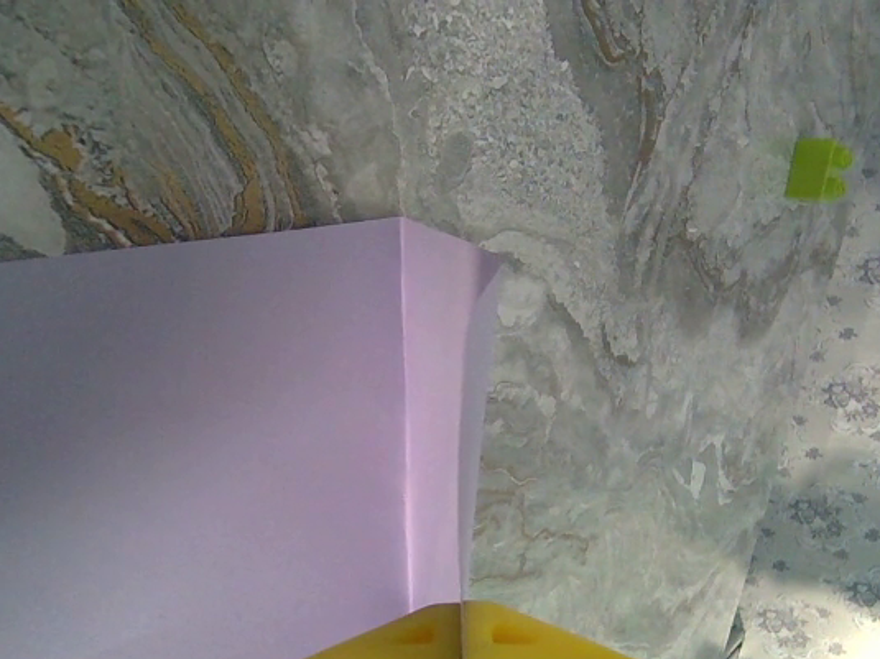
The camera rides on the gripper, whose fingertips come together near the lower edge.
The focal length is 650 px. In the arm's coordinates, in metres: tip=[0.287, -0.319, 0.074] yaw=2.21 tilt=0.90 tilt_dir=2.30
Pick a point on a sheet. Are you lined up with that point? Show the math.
Sheet: at (163, 493)
Spot straight below the gripper: (236, 510)
Error right in the image ≈ -0.013 m
Error up in the image ≈ 0.010 m
Image right, in the arm's axes = (cos(yaw), sin(yaw)) = (cos(2.21), sin(2.21)) = (-0.597, 0.803)
Image up, in the arm's axes = (-sin(yaw), cos(yaw)) = (-0.803, -0.597)
Move = error right * image right + error up * image up = -0.013 * (-0.597, 0.803) + 0.010 * (-0.803, -0.597) = (0.000, -0.016) m
Goal = tip + move = (0.287, -0.319) + (0.000, -0.016) = (0.287, -0.335) m
Distance to move = sqrt(0.000^2 + (-0.016)^2) = 0.016 m
Lined up (within 0.02 m)? 0.016 < 0.02, so yes
